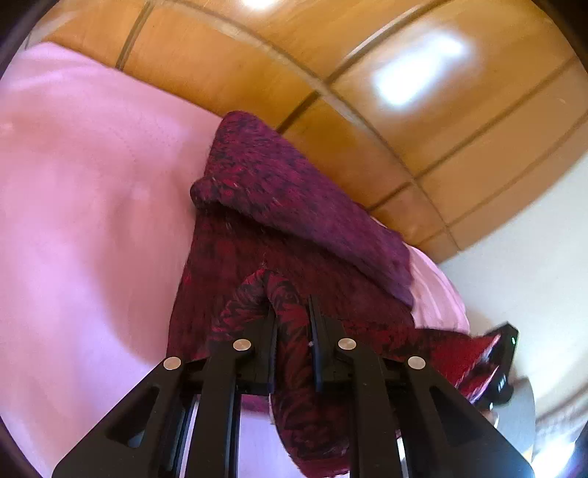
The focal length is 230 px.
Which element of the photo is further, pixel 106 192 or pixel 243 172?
pixel 243 172

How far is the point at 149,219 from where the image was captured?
0.514 ft

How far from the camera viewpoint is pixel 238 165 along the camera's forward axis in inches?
8.02

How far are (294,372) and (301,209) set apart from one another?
6.69 inches

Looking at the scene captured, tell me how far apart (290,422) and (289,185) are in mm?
212

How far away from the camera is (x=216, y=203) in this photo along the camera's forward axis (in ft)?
0.631

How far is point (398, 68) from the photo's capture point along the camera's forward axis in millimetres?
306

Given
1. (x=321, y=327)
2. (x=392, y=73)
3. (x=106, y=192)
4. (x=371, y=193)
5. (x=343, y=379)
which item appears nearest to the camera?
(x=343, y=379)

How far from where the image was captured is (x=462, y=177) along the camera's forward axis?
22.27 inches

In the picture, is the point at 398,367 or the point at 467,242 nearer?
the point at 398,367

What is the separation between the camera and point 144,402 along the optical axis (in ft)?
0.155

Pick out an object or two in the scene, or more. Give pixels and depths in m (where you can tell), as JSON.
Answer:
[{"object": "pink bedspread", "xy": [84, 206]}, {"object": "red-and-black garment", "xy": [294, 228], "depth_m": 0.220}, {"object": "white wall", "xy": [525, 257]}, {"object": "glossy wooden panelled headboard", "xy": [367, 92], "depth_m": 0.359}]

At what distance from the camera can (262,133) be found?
0.837 ft

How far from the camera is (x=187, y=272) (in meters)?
0.147

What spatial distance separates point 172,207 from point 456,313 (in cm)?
98.8

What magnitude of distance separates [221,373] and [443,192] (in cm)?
80.9

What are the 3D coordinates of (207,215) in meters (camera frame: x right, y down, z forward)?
(-0.073, -0.026, 0.183)

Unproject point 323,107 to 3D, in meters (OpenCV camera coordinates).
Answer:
(0.062, -0.277, 0.390)
